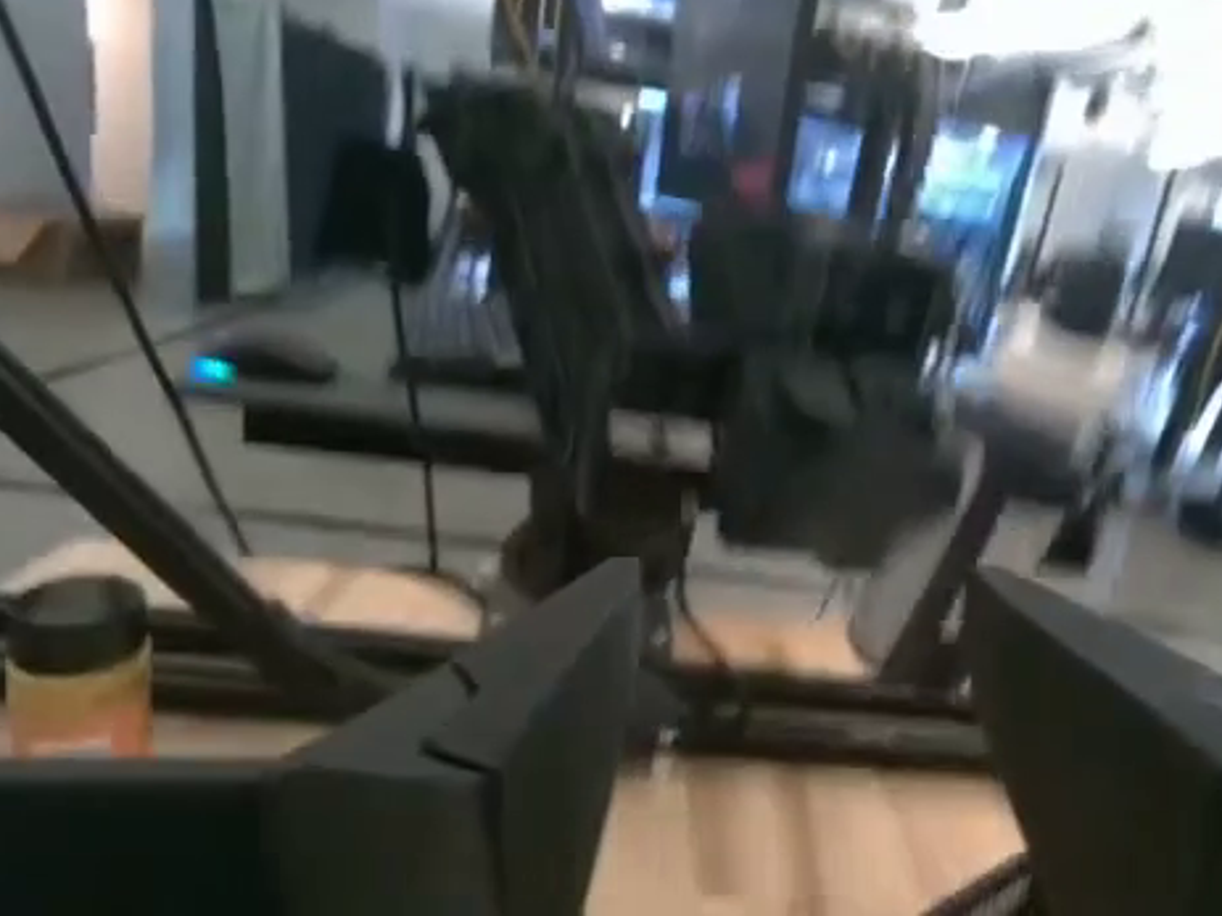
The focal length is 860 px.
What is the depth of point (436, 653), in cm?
51.6
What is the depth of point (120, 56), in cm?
442.4
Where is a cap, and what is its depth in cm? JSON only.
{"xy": [77, 616], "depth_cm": 33.5}
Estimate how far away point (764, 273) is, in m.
0.338
